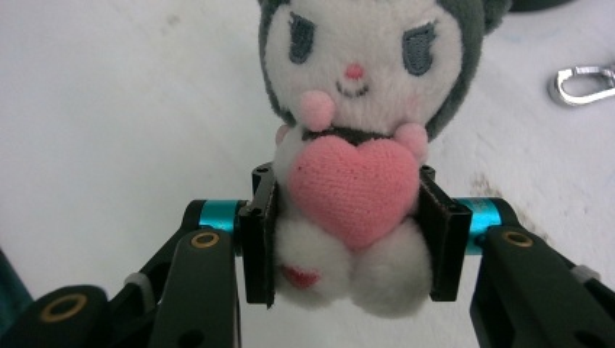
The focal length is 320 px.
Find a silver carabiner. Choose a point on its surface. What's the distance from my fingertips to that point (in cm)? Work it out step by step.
Where the fingertips would meet: pixel (332, 192), depth ≈ 11.2 cm
Silver carabiner: pixel (562, 96), depth ≈ 18.1 cm
Ahead = object depth − fingertip depth = 18.1 − 11.2 = 6.9 cm
Right of the fingertips ≈ 13.9 cm
Down from the fingertips ≈ -5.1 cm
Straight-line distance = √(ahead² + right² + down²) = √(6.9² + 13.9² + (-5.1)²) = 16.3 cm
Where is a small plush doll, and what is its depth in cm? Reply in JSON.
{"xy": [370, 61], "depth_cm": 7.2}
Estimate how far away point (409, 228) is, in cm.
8.2
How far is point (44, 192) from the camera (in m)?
0.184
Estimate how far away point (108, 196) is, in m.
0.181
